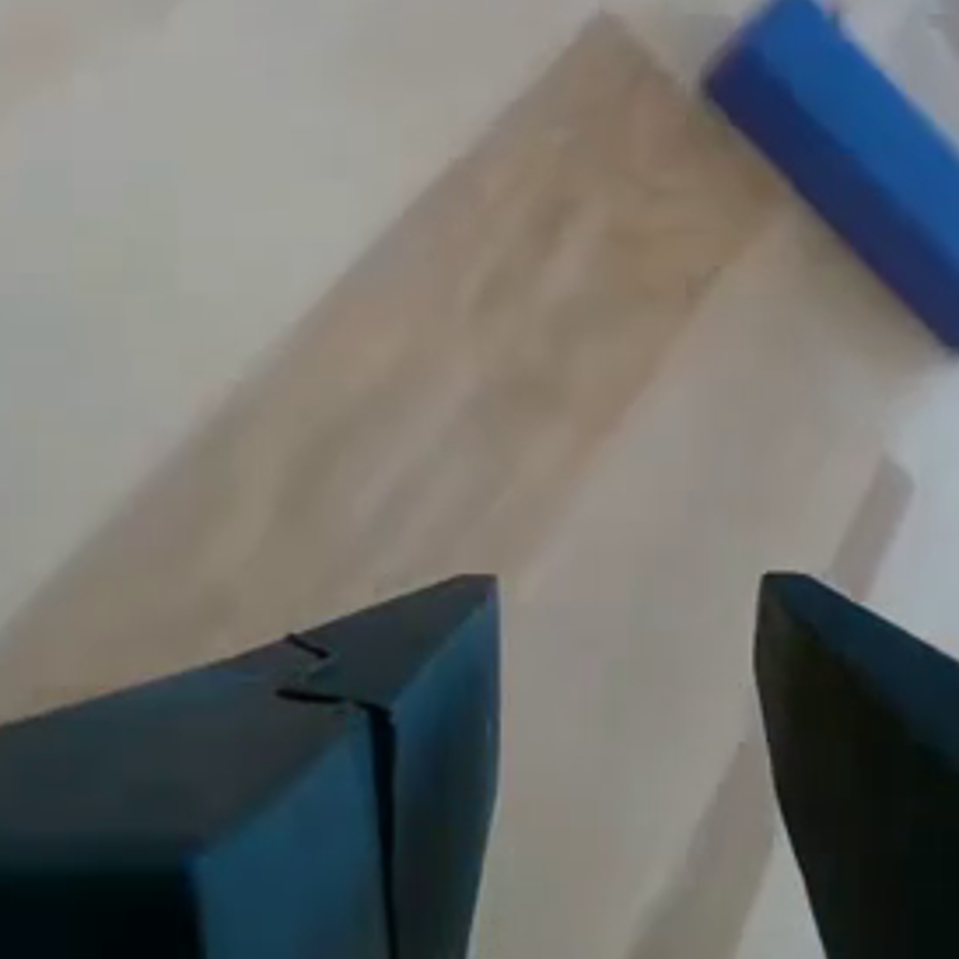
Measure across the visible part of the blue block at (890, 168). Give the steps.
Real span ≈ 2.7 cm
Edge pixels: (830, 225), (935, 127)
Apparent span = sqrt((935 - 830)^2 + (225 - 127)^2) = 144 px
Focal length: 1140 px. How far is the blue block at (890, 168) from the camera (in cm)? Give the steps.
Distance from the camera = focal length * real span / apparent span = 1140 * 2.7 / 144 = 21.4 cm
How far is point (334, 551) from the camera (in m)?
0.146
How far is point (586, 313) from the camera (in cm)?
17.6
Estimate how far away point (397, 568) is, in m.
0.149
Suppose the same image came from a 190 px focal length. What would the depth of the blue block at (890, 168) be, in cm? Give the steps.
Distance from the camera = focal length * real span / apparent span = 190 * 2.7 / 144 = 3.6 cm
